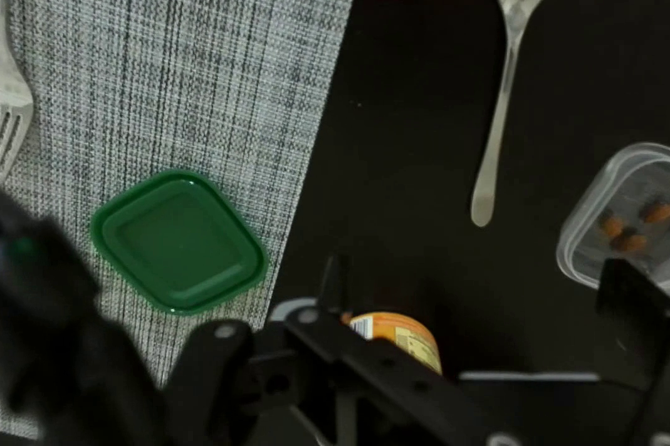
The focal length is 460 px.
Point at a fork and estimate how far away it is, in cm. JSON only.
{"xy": [9, 99], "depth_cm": 24.4}
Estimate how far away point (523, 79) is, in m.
0.248
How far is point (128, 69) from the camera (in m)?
0.241
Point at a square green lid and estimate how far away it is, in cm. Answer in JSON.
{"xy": [173, 238], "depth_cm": 28.5}
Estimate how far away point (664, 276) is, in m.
0.289
